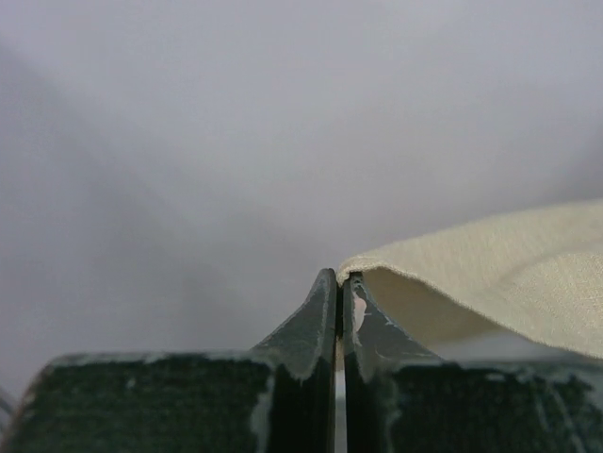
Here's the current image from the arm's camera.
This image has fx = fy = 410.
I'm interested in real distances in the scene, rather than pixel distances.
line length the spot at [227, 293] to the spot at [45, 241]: 21.3cm.
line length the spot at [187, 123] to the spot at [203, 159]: 4.0cm.
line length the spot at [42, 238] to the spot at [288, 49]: 35.0cm.
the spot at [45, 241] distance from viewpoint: 49.6cm.
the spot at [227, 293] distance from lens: 54.7cm.
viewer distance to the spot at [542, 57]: 38.5cm.
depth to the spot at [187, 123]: 42.1cm.
